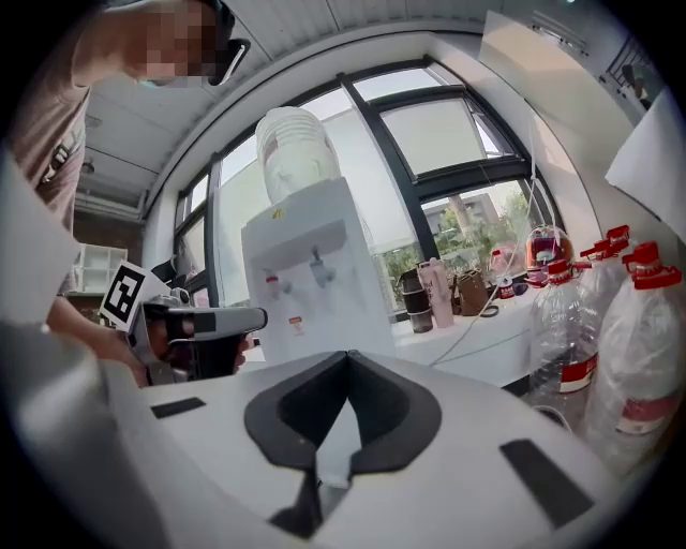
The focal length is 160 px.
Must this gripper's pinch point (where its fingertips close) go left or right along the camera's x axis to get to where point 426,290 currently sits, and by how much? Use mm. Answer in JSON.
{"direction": "right", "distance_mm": 302}

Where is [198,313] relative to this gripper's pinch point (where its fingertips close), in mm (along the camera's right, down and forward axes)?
(-135, -12, 15)

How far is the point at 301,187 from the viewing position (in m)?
0.377

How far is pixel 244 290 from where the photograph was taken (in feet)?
3.852

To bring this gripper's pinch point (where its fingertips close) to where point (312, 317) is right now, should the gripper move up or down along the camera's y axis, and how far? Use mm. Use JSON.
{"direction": "down", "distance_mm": 47}

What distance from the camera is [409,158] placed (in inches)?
34.72

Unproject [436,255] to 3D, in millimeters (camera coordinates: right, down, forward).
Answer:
(428, -74, 717)

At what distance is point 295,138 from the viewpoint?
1.281 feet

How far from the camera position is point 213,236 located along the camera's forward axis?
128.6cm

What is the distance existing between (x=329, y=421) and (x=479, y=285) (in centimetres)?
72.8

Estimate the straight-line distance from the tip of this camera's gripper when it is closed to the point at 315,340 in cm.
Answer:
24.9

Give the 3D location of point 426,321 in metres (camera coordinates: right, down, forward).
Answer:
(0.299, 0.189, 0.565)

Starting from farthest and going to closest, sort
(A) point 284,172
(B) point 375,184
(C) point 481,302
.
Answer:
(B) point 375,184
(C) point 481,302
(A) point 284,172

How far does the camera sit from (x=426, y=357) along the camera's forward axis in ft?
1.546

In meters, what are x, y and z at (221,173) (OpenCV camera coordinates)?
(-1.430, -1.117, 1.407)

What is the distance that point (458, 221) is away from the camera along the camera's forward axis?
89.3 centimetres

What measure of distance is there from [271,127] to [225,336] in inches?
25.02

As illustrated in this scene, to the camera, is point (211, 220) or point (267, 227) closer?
point (267, 227)

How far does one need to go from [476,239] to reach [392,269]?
60.5 centimetres

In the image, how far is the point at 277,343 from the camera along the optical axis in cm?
34.4

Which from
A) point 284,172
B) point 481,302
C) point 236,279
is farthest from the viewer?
point 236,279

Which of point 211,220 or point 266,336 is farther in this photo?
point 211,220

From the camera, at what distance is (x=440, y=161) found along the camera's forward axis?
84.8 cm

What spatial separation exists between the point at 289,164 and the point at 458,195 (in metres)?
1.013

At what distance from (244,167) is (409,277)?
174.6 cm

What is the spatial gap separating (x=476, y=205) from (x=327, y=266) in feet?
3.653

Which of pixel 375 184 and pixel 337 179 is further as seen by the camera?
pixel 375 184
